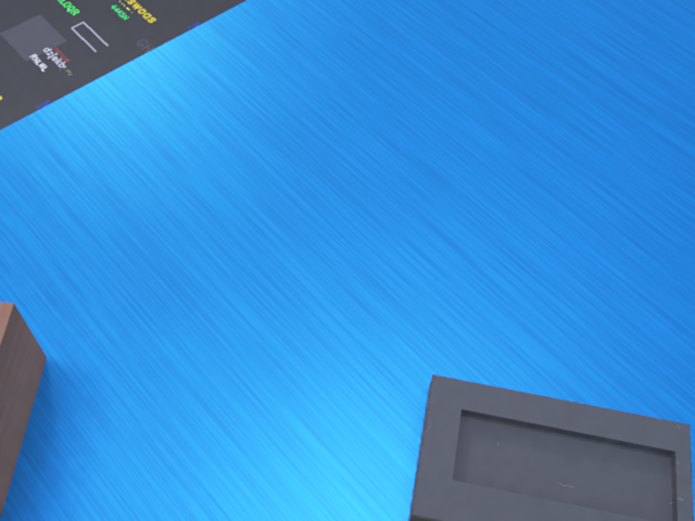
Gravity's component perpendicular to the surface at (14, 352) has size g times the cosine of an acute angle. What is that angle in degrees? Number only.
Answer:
90
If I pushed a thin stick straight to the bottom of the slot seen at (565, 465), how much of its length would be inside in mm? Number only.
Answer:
4
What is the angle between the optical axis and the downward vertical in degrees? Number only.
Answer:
33
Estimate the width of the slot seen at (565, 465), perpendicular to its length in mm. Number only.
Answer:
24
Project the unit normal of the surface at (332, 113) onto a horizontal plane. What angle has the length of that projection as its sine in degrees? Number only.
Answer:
0
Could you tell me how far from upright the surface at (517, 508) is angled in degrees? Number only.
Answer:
90
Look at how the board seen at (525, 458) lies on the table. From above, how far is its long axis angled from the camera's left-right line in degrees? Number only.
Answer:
11
